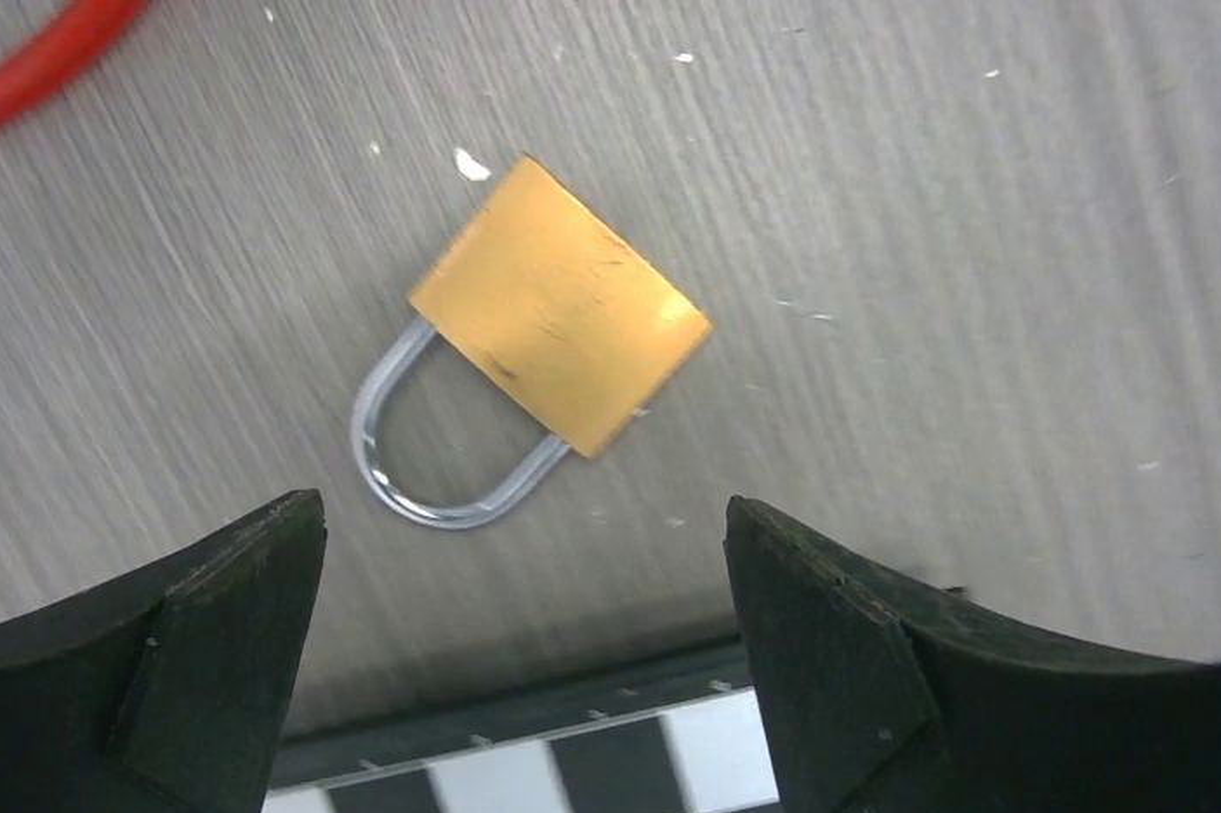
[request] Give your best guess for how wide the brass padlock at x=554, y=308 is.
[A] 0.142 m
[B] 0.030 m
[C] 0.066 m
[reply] [C]
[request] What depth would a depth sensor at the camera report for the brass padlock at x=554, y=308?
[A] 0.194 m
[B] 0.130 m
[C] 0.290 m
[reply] [A]
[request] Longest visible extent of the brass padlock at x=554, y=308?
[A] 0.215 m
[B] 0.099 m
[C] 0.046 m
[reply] [B]
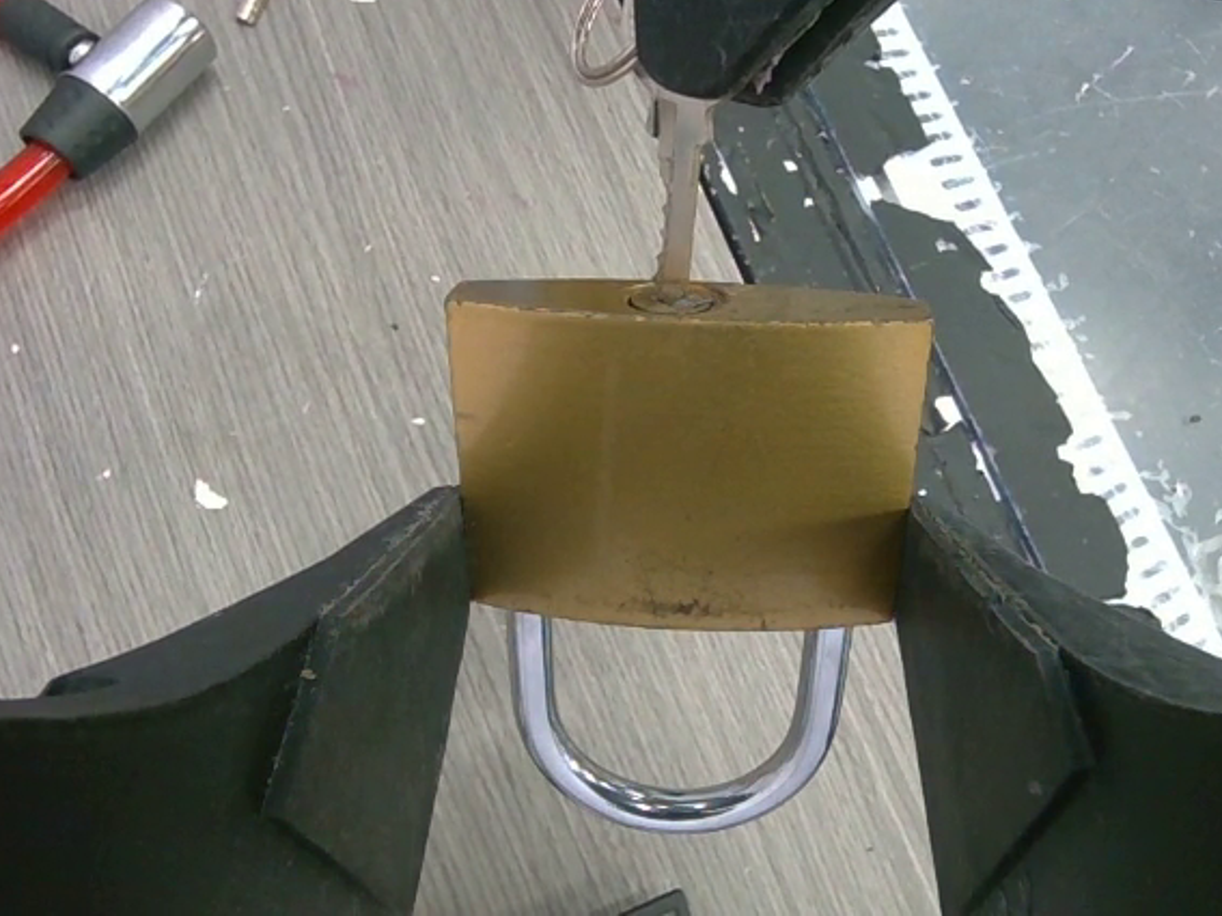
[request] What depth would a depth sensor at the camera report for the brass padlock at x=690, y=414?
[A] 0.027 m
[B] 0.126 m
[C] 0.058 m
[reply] [B]
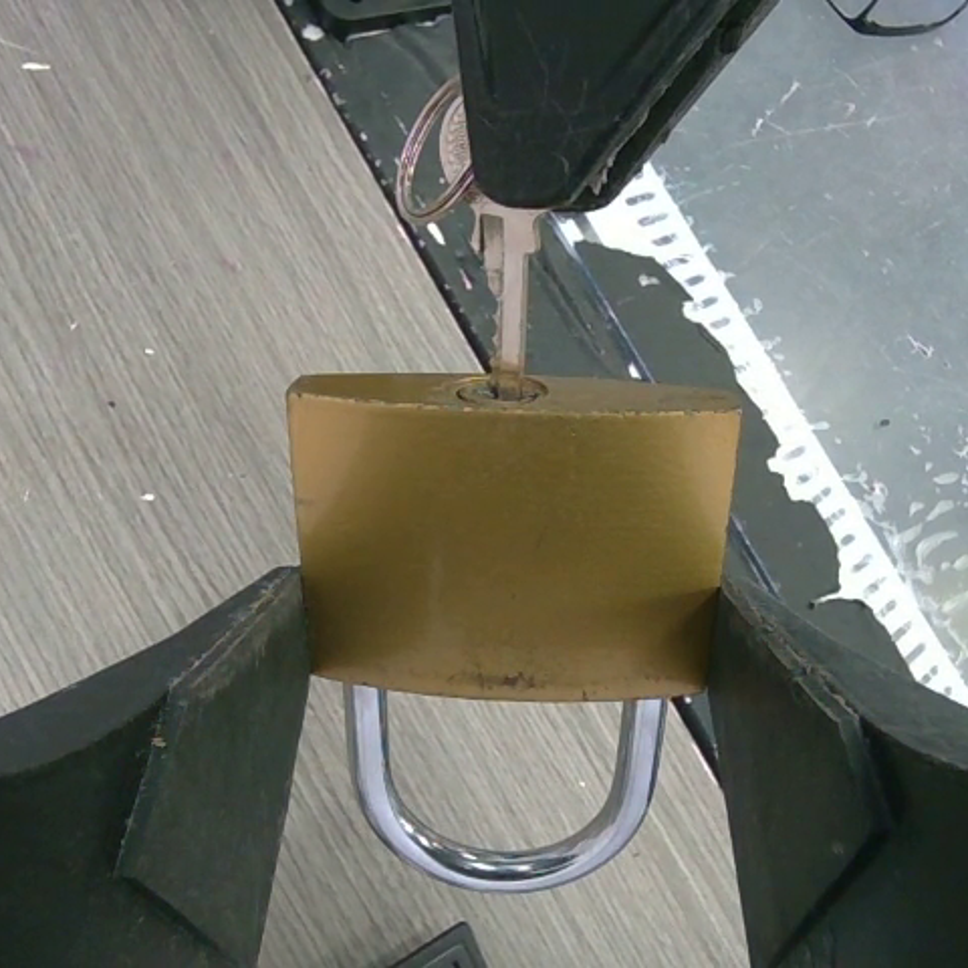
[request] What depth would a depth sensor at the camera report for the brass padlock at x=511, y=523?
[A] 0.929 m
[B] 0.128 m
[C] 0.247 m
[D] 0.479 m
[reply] [B]
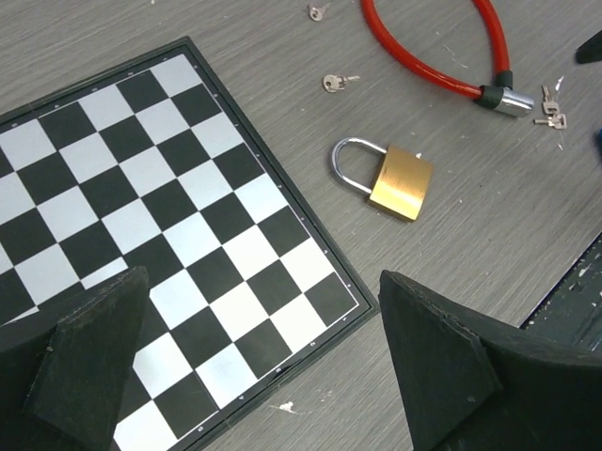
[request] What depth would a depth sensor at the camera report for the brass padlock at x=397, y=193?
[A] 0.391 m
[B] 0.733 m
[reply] [A]
